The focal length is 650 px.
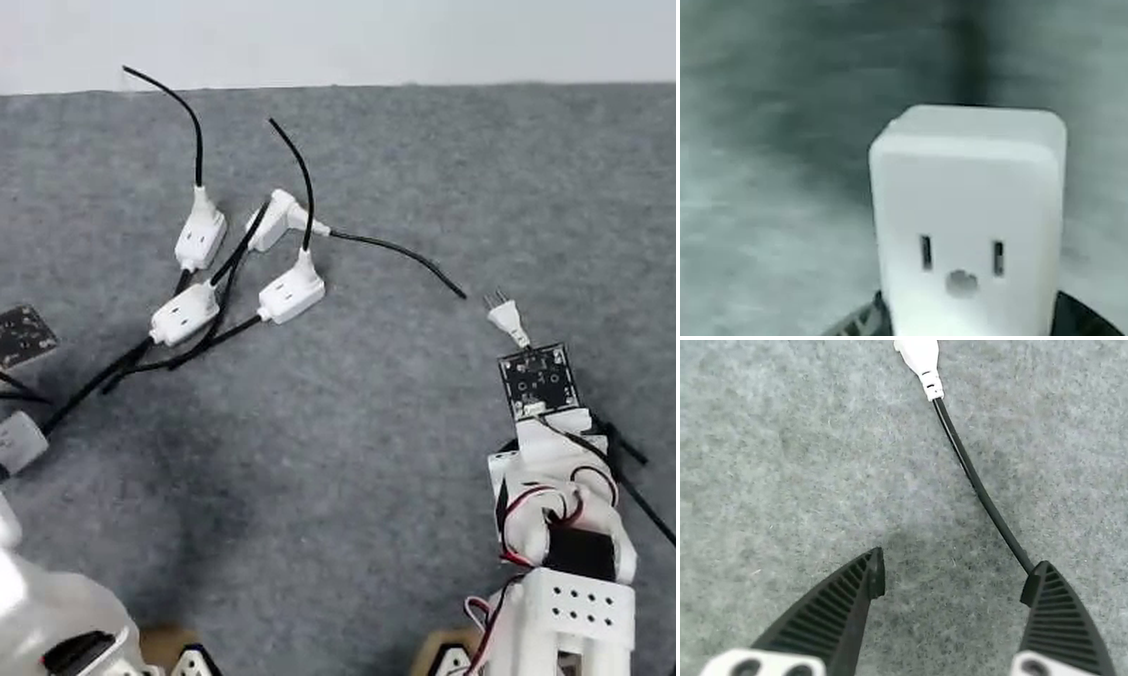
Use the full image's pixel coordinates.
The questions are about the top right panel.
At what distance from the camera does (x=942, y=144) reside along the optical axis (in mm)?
95

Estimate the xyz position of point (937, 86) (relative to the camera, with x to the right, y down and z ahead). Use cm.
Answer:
(0.6, -1.5, 12.5)

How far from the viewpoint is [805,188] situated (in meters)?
0.134

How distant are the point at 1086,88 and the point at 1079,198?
2.2 centimetres

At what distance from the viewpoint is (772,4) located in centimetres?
12.3

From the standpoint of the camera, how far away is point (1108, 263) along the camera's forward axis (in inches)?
5.18

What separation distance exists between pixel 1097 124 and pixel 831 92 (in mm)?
51

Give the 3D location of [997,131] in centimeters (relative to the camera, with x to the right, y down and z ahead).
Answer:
(1.4, -0.6, 9.8)

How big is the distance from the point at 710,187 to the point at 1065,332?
76 millimetres

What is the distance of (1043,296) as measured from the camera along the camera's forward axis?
0.101m

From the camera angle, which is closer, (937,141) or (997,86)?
(937,141)

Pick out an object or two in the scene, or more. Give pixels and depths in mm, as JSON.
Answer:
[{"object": "white outlet socket", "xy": [964, 246], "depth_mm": 100}]

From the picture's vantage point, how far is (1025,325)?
10.3 cm

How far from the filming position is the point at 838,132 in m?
0.129

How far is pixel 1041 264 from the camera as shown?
0.322 ft

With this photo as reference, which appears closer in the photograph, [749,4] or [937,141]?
[937,141]

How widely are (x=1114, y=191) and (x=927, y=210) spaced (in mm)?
47
